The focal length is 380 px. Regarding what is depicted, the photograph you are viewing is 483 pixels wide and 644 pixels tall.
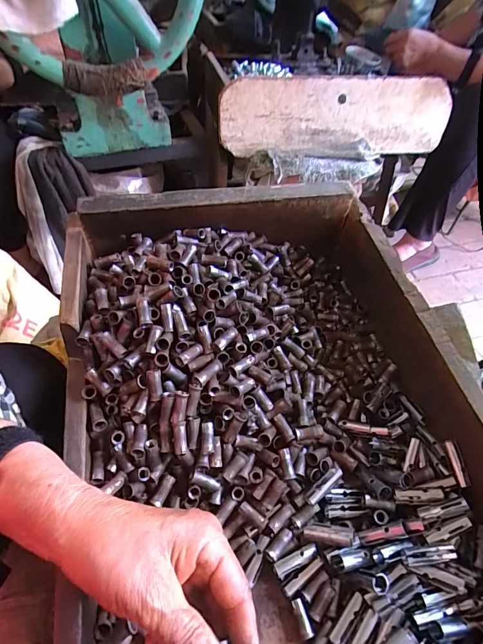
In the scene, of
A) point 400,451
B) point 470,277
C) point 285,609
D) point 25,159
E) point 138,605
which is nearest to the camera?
point 138,605

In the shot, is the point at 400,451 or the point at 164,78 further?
the point at 164,78

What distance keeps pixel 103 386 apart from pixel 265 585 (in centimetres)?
20.4

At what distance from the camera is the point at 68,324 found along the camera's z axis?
32.6cm

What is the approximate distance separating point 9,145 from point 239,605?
88.3 cm

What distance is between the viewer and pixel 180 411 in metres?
0.305

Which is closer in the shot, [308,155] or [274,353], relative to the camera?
[274,353]

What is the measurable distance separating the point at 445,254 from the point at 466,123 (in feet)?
1.333

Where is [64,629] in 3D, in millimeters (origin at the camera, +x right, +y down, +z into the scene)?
(-109, 189, 233)

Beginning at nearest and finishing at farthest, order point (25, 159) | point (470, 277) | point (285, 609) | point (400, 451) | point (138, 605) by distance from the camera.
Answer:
point (138, 605) < point (285, 609) < point (400, 451) < point (25, 159) < point (470, 277)

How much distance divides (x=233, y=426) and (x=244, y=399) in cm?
2.4

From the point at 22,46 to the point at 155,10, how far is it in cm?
79.1

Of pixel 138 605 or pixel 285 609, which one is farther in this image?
pixel 285 609

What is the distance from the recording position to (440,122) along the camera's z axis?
834 mm

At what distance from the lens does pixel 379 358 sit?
0.411 meters

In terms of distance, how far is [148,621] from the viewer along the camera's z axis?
0.629 ft

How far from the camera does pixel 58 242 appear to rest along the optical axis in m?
0.837

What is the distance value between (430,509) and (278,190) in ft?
1.083

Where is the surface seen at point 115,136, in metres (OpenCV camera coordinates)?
(-0.245, -0.361, 0.736)

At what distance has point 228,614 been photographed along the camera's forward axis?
0.210 meters

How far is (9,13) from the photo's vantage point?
527 mm

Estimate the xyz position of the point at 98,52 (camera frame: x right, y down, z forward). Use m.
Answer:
(-0.248, -0.467, 0.655)

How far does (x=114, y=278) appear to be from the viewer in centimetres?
38.0
